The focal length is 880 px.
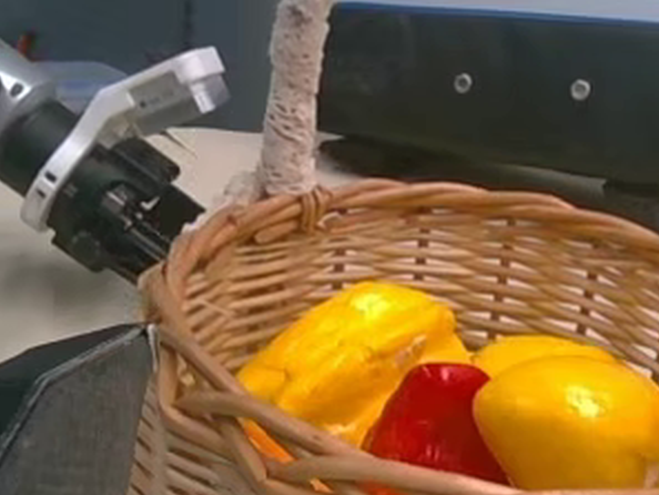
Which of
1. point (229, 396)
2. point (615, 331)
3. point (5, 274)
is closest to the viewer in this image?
point (229, 396)

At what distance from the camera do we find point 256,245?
298mm

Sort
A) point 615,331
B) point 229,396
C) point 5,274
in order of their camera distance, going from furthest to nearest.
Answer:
point 5,274
point 615,331
point 229,396

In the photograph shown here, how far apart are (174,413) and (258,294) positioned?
0.409 feet

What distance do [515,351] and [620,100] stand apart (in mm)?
339

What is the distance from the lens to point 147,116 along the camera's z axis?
40.6 centimetres

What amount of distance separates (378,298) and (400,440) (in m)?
0.068

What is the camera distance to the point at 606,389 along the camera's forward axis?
0.236 metres

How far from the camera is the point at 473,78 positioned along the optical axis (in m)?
0.629

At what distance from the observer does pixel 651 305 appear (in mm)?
312

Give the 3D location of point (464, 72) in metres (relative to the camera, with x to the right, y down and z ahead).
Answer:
(0.097, -0.125, 0.631)

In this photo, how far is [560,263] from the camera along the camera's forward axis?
0.333 meters

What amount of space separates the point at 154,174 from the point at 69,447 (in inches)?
13.65

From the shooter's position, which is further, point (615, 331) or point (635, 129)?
point (635, 129)

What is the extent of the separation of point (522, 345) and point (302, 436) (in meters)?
0.175

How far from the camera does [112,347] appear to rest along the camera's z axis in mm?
90

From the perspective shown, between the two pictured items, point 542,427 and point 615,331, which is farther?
point 615,331

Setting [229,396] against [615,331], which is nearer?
[229,396]

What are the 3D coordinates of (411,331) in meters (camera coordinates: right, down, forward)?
(0.028, 0.029, 0.299)

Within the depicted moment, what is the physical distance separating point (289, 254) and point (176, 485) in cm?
13.2

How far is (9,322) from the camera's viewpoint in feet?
1.373

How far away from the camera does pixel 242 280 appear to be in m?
0.297

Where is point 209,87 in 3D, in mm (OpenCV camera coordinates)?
(-53, -70, 400)
